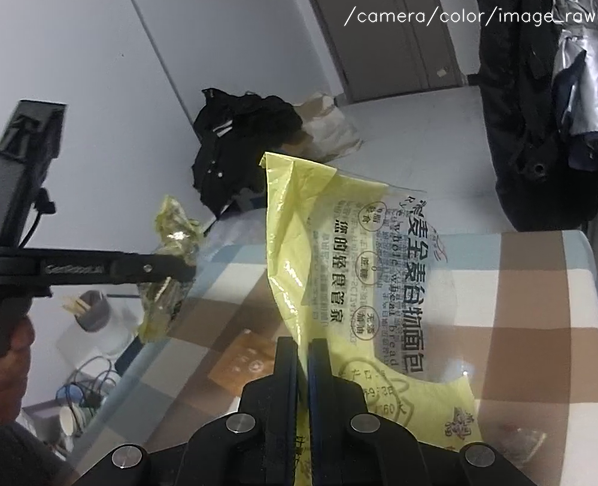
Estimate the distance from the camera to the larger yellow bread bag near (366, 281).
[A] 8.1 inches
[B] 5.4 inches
B
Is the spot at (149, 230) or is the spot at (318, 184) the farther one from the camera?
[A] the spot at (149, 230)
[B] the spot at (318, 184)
A
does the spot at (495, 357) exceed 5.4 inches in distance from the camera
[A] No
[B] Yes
B
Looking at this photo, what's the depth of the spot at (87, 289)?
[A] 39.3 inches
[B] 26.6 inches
A
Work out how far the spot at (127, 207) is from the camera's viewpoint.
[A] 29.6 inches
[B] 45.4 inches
B
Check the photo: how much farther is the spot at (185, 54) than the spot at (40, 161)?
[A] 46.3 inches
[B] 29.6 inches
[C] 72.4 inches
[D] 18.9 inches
A
